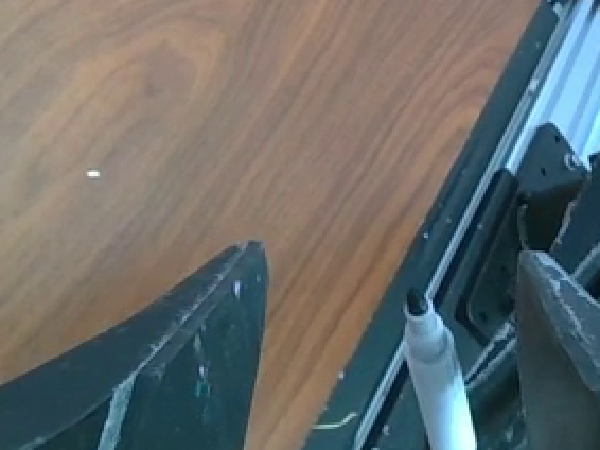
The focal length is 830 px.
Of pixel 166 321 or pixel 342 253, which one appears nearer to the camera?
pixel 166 321

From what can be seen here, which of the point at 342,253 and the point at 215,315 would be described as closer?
the point at 215,315

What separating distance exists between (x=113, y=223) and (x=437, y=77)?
26.6cm

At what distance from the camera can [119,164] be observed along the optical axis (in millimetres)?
389

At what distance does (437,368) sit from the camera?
154 mm

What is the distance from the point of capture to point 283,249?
1.431 ft

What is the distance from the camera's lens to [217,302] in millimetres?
116

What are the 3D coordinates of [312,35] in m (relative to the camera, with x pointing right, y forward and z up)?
(0.008, 0.486, 0.112)

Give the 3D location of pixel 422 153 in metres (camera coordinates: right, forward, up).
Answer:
(0.079, 0.526, 0.045)

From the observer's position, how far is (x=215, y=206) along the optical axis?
0.416 meters

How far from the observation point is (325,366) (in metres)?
0.437

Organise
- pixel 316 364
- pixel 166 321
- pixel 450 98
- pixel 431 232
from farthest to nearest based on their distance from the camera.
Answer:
pixel 450 98 → pixel 431 232 → pixel 316 364 → pixel 166 321

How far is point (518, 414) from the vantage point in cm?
17.9

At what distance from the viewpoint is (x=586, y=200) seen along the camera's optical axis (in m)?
0.185

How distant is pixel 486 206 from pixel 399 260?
9.5cm

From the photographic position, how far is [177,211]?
15.82 inches

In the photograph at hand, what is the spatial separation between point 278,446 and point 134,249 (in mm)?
115

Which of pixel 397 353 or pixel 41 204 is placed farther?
pixel 397 353

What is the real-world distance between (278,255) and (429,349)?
0.946 feet

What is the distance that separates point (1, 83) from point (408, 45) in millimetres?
272

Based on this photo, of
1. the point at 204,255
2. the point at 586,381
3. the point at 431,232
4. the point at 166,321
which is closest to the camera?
the point at 586,381

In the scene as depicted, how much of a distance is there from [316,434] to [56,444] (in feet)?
1.203

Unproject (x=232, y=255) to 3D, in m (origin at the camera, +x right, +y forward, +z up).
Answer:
(-0.011, 0.139, -0.005)
